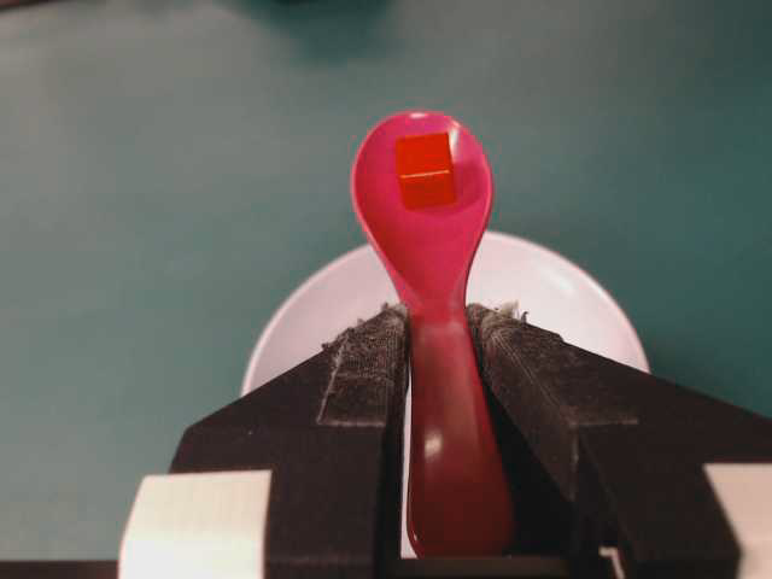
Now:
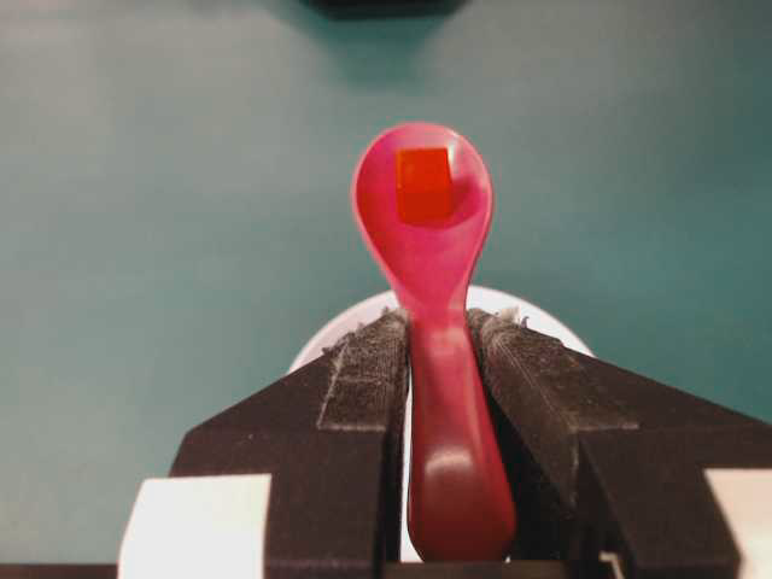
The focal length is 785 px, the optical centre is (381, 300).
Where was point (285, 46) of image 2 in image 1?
[238, 38]
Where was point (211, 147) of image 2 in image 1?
[167, 147]
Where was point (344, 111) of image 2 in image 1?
[304, 92]
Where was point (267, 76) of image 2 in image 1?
[221, 70]
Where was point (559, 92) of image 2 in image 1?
[530, 42]
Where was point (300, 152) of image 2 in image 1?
[261, 138]
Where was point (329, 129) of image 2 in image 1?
[290, 112]
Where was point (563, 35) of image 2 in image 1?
out of view
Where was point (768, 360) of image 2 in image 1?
out of view
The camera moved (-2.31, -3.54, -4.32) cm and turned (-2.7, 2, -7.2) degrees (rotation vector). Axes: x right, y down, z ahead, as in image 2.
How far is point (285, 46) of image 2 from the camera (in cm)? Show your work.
Match in image 1: (238, 38)
Lens distortion: small
Corrected for the turn = (238, 38) rotated by (2.7, -2, 7.2) degrees = (244, -24)
Disparity in y = -24 - 46 = -70 px
Pixels from centre = -24 - 300 = -324 px
Depth = (focal length × move down - pixels from centre × move ahead) / disparity = (785 × (-3.54) - (-324) × (-4.32)) / (-70) = (-2778.9 - 1399.68) / (-70) = -4178.58 / (-70) = 59.7 cm
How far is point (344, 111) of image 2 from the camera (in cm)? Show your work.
Match in image 1: (304, 92)
Lens distortion: small
Corrected for the turn = (304, 92) rotated by (2.7, -2, 7.2) degrees = (305, 41)
Disparity in y = 41 - 111 = -70 px
Pixels from centre = 41 - 300 = -259 px
Depth = (focal length × move down - pixels from centre × move ahead) / disparity = (785 × (-3.54) - (-259) × (-4.32)) / (-70) = (-2778.9 - 1118.88) / (-70) = -3897.78 / (-70) = 55.7 cm
